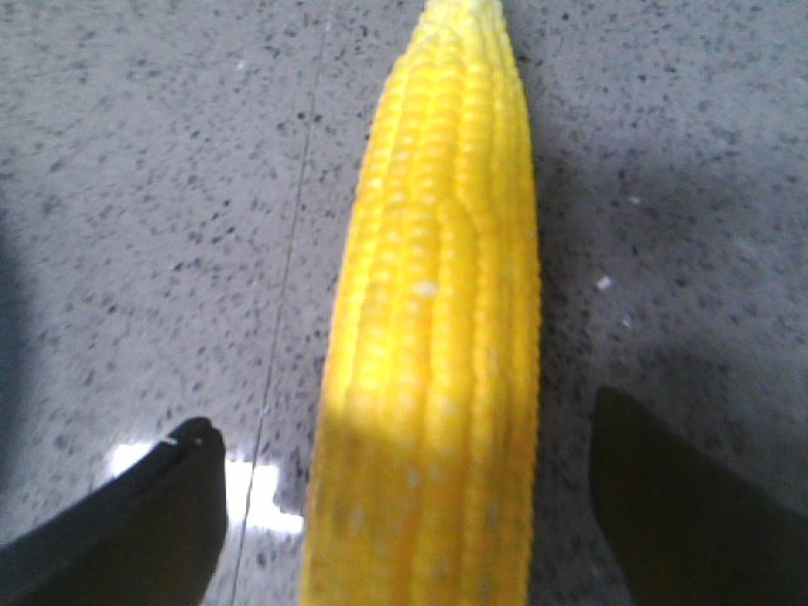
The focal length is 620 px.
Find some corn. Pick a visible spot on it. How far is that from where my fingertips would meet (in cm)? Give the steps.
Where the fingertips would meet: at (416, 459), depth: about 11.7 cm
Corn: at (419, 511), depth: about 11.8 cm
Ahead = object depth - fingertip depth = 11.8 - 11.7 = 0.1 cm
Right of the fingertips: about 0.1 cm
Down from the fingertips: about 1.0 cm
Distance = sqrt(ahead^2 + right^2 + down^2) = sqrt(0.1^2 + 0.1^2 + 1.0^2) = 1.0 cm
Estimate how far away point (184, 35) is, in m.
0.192
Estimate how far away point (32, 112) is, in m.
0.193
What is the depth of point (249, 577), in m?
0.168
